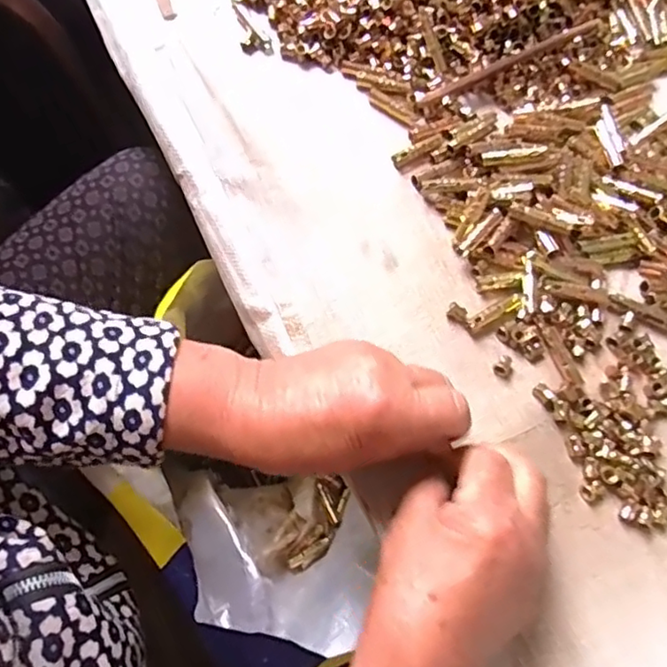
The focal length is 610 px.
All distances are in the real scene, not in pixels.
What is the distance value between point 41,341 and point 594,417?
0.305 m

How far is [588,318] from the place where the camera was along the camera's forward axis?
1.266 ft

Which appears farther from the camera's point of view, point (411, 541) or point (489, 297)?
point (489, 297)

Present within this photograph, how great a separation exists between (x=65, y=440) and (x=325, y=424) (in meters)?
0.125

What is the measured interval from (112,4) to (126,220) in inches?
6.50

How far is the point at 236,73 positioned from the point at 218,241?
13.4 centimetres

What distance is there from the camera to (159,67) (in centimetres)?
43.0

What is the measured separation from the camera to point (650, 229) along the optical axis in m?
0.405

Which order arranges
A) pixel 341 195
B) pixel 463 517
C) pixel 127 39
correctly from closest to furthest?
pixel 463 517
pixel 341 195
pixel 127 39

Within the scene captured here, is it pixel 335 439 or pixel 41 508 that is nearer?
pixel 335 439

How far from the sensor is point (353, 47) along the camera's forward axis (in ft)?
1.472

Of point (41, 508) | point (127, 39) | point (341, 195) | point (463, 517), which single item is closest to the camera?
point (463, 517)

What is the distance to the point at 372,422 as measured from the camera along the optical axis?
0.928 feet

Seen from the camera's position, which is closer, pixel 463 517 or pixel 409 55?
pixel 463 517

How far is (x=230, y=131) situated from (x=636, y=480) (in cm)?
33.4

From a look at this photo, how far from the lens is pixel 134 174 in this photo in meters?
0.463

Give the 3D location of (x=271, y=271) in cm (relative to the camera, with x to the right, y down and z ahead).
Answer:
(-3.9, -3.9, 37.8)

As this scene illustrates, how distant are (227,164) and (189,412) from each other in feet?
0.609

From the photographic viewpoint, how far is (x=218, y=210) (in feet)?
1.298

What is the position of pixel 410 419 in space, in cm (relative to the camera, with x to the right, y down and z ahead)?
(3.6, 4.0, 28.5)

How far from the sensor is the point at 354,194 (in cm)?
40.7

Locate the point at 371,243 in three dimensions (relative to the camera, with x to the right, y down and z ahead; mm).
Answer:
(24, -59, 396)

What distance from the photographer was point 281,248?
383 millimetres
